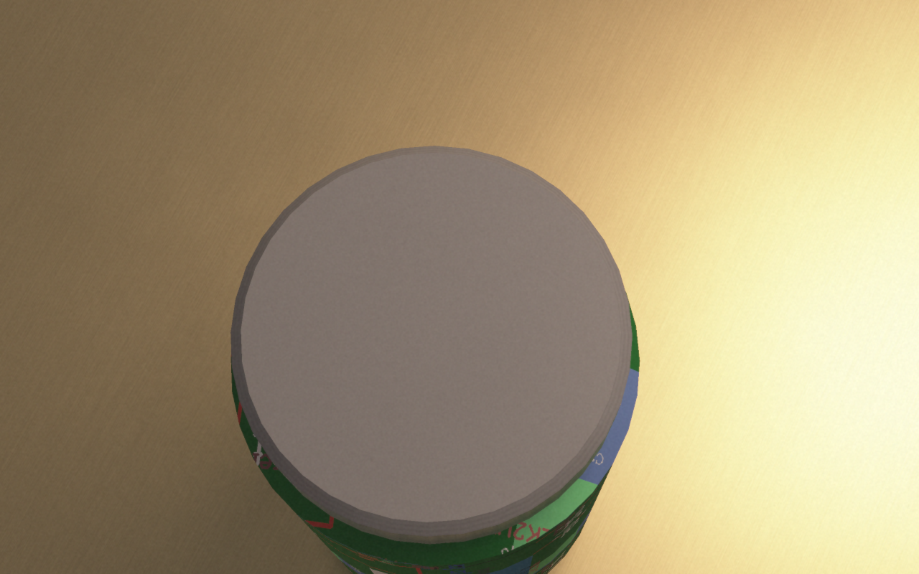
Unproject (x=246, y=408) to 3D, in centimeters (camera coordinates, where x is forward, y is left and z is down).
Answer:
(25.4, 3.4, 2.0)

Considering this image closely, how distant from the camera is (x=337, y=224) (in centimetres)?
26.1

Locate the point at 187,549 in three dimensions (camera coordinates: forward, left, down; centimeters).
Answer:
(38.1, 6.6, 6.4)

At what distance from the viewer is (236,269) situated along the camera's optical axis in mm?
400

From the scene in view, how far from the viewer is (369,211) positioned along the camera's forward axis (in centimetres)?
26.1

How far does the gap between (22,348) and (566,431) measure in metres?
0.193

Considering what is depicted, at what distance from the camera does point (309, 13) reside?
419mm

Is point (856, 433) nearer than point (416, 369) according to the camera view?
No

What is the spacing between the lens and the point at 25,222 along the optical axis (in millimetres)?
405

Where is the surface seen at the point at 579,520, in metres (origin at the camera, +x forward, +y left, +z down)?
(0.302, -0.023, 0.045)

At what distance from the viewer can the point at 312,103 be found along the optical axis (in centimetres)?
41.2

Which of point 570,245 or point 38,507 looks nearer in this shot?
point 570,245

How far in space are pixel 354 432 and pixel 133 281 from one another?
16.4cm

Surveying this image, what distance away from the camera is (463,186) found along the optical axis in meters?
0.262

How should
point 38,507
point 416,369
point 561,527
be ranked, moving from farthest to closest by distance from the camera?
1. point 38,507
2. point 561,527
3. point 416,369

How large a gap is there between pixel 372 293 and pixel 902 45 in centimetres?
21.3

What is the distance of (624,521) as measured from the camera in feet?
1.250

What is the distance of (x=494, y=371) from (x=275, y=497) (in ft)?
0.477

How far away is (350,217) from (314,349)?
0.023 meters

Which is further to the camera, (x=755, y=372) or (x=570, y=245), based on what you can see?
(x=755, y=372)

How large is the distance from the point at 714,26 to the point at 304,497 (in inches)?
8.08

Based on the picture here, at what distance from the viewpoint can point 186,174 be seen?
1.336ft

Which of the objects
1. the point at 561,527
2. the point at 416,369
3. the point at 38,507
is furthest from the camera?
the point at 38,507
